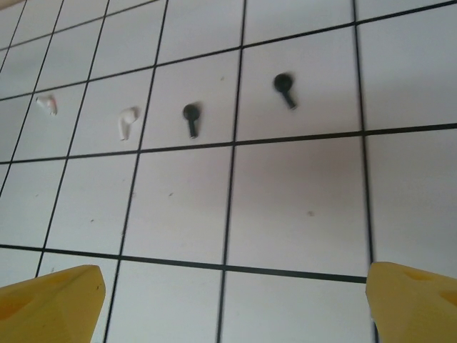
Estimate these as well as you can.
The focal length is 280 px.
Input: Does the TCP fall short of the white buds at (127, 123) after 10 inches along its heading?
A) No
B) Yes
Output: A
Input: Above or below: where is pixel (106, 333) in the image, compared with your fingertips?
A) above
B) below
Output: B
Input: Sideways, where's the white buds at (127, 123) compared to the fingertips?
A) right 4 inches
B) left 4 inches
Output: B
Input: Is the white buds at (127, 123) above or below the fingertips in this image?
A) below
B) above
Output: B
